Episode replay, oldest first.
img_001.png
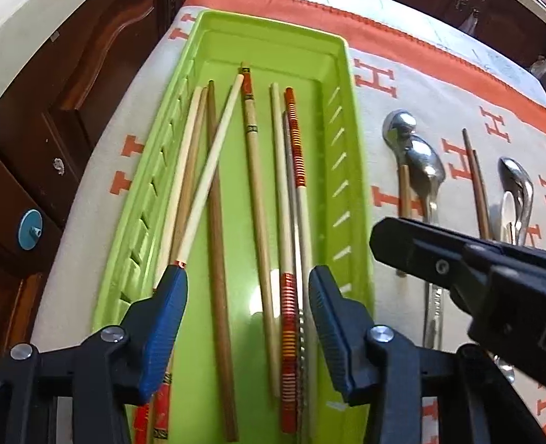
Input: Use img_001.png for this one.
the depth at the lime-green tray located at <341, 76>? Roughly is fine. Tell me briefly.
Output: About 9 inches from the camera.
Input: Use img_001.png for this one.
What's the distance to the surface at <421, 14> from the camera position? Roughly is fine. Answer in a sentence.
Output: Its depth is about 16 inches.
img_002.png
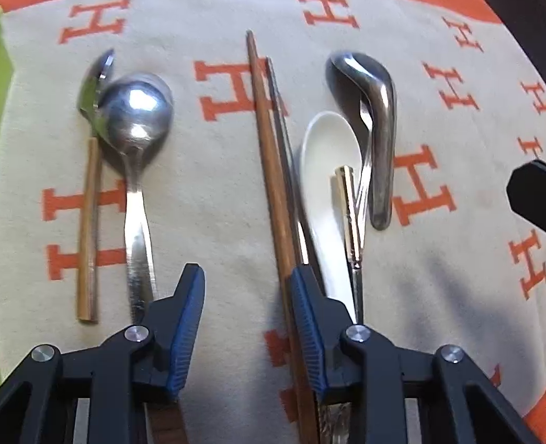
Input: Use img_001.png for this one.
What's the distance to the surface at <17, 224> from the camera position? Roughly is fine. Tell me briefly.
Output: About 8 inches from the camera.
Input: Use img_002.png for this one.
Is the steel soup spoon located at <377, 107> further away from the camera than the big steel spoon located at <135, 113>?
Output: yes
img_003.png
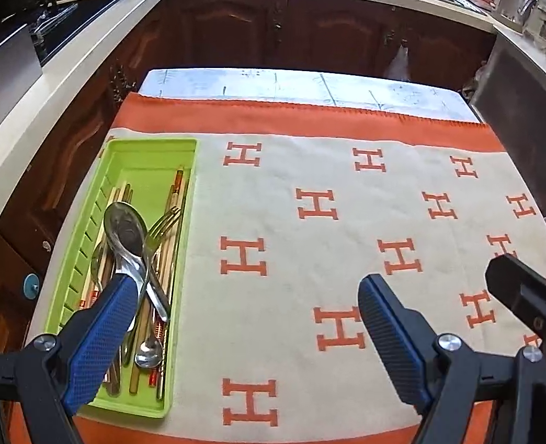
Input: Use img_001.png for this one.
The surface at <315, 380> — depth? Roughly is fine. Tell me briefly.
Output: Estimated at 6 inches.
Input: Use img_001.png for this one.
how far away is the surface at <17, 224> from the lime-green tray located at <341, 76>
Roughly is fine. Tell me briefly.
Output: 11 inches
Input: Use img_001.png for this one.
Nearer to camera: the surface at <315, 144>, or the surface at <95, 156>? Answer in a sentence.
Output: The surface at <95, 156> is closest.
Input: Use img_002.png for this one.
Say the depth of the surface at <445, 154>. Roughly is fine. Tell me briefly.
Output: Maybe 7 inches.
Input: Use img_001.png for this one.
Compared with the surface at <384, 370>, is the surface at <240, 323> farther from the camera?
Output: yes
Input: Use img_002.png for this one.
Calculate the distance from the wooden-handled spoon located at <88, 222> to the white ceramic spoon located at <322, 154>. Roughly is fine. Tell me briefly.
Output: Roughly 4 inches in a straight line.
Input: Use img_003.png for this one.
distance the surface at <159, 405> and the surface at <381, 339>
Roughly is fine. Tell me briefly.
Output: Close to 9 inches.
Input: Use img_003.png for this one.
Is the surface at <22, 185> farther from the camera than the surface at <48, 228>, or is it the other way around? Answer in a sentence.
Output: The farther one is the surface at <48, 228>.
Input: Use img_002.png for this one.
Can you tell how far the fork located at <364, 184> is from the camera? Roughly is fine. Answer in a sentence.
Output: It's about 6 inches away.
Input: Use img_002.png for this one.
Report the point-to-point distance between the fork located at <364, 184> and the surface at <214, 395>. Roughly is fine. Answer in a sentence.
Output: I'd say 5 inches.
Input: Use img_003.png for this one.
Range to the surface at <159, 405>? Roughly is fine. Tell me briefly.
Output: Depth: 9 inches.
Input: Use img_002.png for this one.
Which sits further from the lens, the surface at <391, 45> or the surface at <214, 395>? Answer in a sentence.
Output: That would be the surface at <391, 45>.
